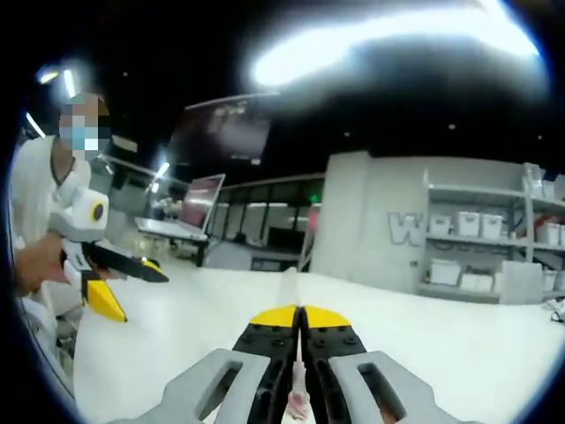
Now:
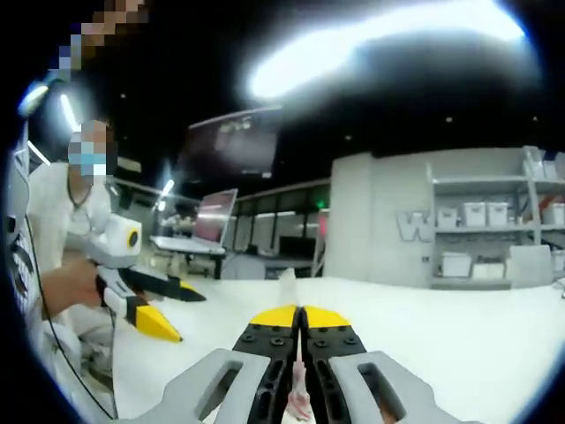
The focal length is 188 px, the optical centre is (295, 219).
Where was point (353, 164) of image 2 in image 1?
[349, 162]
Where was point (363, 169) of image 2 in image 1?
[359, 167]
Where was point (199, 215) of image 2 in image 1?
[186, 199]
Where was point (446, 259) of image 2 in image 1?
[435, 265]
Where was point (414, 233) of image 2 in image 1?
[405, 236]
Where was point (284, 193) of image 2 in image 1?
[278, 185]
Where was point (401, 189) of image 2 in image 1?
[395, 191]
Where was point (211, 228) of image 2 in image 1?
[195, 213]
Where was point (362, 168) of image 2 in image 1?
[358, 166]
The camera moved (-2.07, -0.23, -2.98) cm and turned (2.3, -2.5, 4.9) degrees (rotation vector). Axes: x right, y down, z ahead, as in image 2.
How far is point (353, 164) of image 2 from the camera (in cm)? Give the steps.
In image 1: (349, 162)
Lens distortion: small
With the camera's turn undone = (349, 162) rotated by (-2.3, 2.5, -4.9) degrees = (353, 165)
Shift in y = 165 - 164 = 1 px, too small to triangulate
Estimated depth ≈ 301.1 cm
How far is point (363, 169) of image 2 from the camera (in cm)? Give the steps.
In image 1: (359, 167)
Lens distortion: small
With the camera's turn undone = (359, 167) rotated by (-2.3, 2.5, -4.9) degrees = (363, 169)
Shift in x = 363 - 363 = 0 px, too small to triangulate
Estimated depth ≈ 288.0 cm
